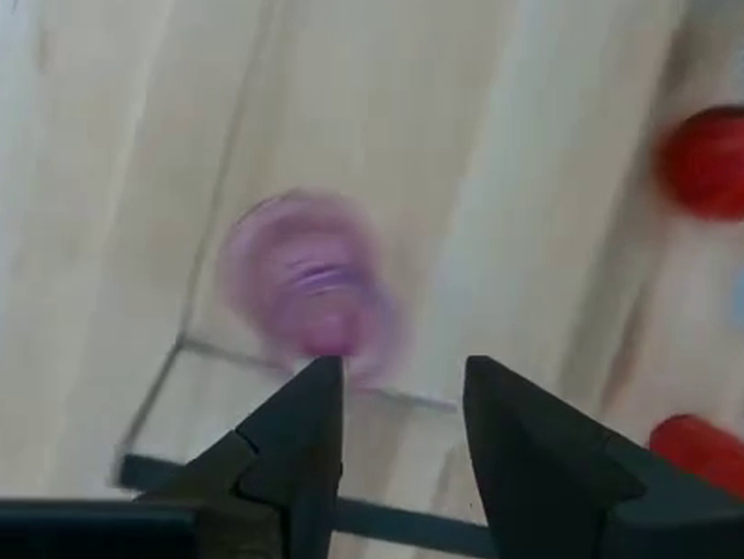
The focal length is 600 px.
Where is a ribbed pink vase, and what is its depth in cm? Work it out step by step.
Pixel: (302, 284)
Endpoints: (244, 318), (375, 272)
Size in the image = √((375 - 244)² + (318 - 272)²) = 139 px
Actual size ≈ 6.9 cm
Depth = focal length · actual size / size in the image = 600 · 6.9 / 139 = 29.8 cm
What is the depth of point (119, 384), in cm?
33.4
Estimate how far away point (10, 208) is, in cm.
31.2
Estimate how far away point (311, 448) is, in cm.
7.0
